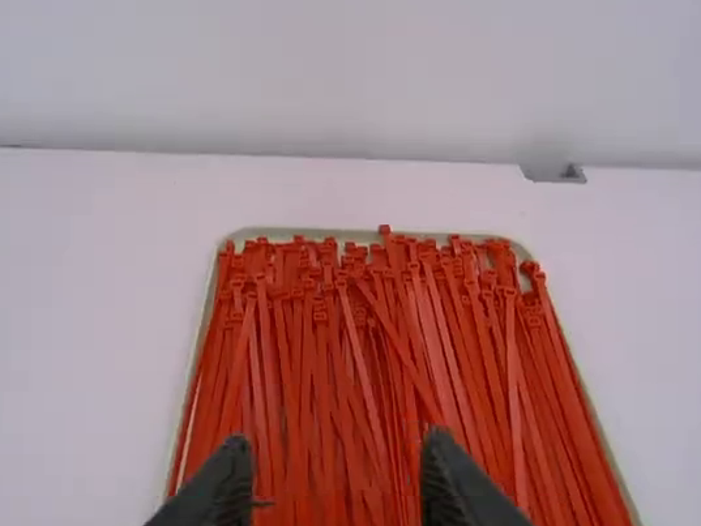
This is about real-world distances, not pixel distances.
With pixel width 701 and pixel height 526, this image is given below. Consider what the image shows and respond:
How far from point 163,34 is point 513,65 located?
33.4 centimetres

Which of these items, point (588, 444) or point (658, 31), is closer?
point (588, 444)

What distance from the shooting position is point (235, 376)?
0.321m

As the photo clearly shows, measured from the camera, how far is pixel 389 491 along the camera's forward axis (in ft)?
0.920

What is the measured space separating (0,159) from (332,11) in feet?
1.165

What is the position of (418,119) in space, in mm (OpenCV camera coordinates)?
(70, -150, 536)

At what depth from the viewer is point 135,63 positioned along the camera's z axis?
18.95 inches

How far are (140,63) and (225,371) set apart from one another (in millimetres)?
326

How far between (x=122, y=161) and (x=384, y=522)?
0.420m

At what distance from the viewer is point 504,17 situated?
18.55 inches

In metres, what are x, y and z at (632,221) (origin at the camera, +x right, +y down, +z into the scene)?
(0.272, -0.040, 0.498)

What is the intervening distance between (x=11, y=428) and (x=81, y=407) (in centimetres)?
4.0

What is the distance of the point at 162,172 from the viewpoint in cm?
49.7

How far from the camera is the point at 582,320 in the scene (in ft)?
1.311

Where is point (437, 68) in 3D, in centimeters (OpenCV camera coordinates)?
(8.5, -18.9, 50.1)

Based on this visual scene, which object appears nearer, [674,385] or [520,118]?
[674,385]

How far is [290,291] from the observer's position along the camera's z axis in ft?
1.220

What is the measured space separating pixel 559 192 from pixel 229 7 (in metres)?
0.364

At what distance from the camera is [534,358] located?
0.351 m

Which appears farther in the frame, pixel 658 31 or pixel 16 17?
pixel 658 31

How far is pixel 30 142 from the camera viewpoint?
1.746ft

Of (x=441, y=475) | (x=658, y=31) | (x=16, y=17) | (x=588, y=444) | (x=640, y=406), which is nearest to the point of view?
(x=441, y=475)

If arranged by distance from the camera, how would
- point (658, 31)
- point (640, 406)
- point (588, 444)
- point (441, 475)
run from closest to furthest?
point (441, 475) → point (588, 444) → point (640, 406) → point (658, 31)
